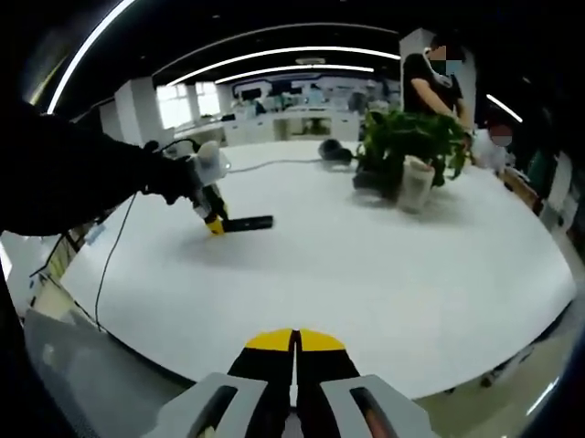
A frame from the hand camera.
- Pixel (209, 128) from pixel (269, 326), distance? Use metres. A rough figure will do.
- 3.41 m
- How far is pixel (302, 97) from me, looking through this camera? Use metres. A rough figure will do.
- 4.17 m
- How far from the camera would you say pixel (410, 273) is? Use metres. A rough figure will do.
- 0.30 m
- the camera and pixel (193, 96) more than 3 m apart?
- yes
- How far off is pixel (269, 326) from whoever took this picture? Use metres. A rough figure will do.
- 0.26 m
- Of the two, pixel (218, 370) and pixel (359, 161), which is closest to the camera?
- pixel (218, 370)
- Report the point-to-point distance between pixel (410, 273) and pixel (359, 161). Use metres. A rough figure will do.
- 0.40 m
